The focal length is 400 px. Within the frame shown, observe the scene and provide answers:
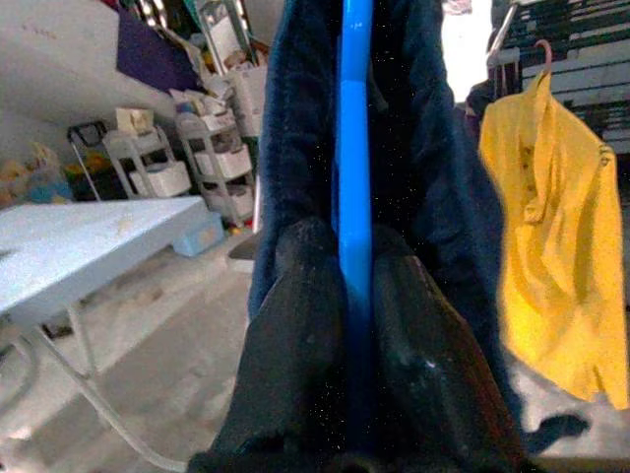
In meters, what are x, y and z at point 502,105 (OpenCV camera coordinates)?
(0.394, -0.265, 0.829)

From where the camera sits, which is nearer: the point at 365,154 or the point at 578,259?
the point at 365,154

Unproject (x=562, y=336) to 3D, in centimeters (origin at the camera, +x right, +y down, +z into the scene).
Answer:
(50.3, 20.9, 80.1)

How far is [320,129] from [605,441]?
1.080 m

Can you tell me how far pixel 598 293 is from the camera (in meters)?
0.703

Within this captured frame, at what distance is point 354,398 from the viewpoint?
0.228ft

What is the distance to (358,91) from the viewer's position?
10.1 cm

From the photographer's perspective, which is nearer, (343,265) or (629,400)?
(343,265)

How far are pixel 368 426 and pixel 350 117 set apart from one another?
0.225 ft

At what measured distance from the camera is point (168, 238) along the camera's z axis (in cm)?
73.0

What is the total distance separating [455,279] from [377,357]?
46 mm

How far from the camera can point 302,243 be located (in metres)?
0.083

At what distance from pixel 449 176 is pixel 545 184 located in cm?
75.1

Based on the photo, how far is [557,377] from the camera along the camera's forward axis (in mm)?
836

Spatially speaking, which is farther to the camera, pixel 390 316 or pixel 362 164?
pixel 362 164

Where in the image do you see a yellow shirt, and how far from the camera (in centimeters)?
[556,266], 74.3 centimeters

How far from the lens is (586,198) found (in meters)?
0.675

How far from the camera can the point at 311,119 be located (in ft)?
0.392
